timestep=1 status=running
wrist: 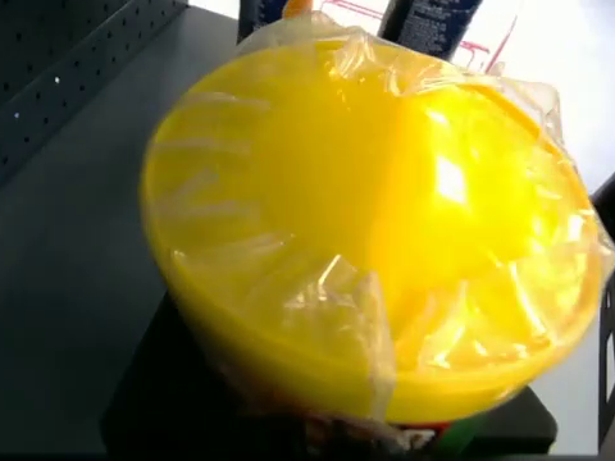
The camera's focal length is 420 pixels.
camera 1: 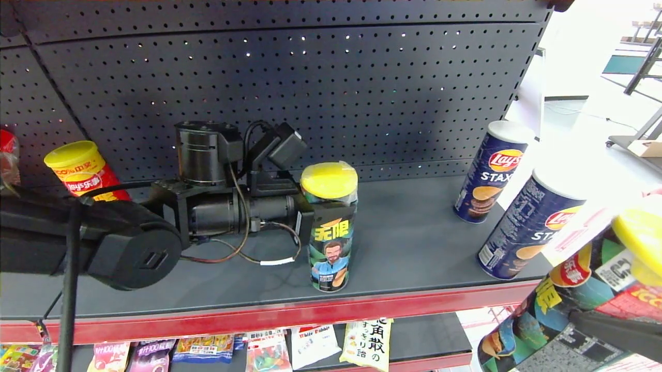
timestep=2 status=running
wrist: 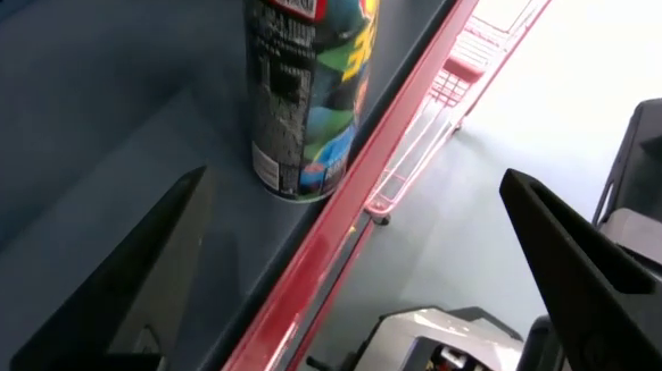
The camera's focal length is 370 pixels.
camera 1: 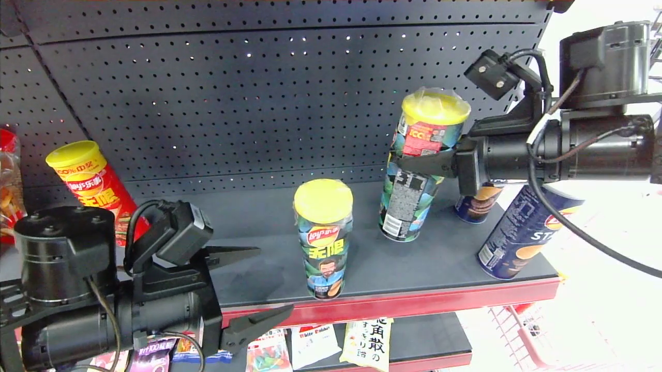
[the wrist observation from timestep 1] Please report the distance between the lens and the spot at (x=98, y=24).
About 36.5 centimetres
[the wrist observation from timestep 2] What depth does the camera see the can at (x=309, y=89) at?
About 15.4 centimetres
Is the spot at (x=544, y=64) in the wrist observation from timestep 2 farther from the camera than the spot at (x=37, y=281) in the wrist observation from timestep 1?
Yes
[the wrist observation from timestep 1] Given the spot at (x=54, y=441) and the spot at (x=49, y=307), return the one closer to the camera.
The spot at (x=54, y=441)
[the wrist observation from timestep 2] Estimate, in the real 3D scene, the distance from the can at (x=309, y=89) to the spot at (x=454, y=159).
About 143.3 centimetres
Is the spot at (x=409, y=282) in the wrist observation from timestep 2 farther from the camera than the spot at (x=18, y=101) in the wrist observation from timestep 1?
Yes
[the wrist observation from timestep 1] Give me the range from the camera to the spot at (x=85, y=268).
About 27.7 centimetres
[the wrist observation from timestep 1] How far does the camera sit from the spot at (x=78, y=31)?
About 34.3 centimetres
